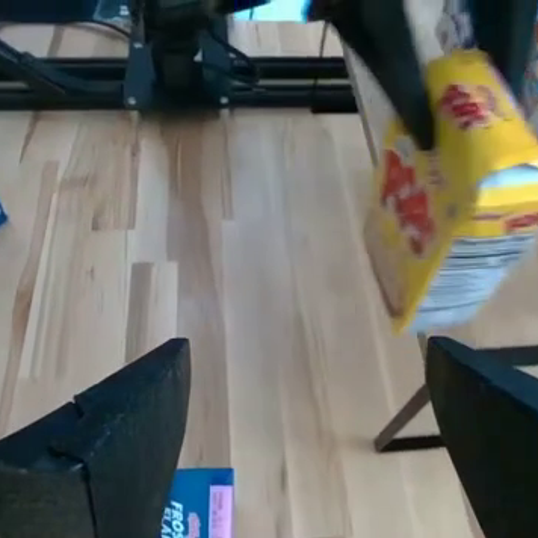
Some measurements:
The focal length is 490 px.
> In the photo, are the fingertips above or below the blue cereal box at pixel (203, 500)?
In the photo, the fingertips are above the blue cereal box at pixel (203, 500).
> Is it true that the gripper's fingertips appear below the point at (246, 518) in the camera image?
No.
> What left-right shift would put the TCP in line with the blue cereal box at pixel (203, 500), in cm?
Should be 4.6 cm to the left.
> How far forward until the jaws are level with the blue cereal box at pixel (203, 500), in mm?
Something like 102 mm.
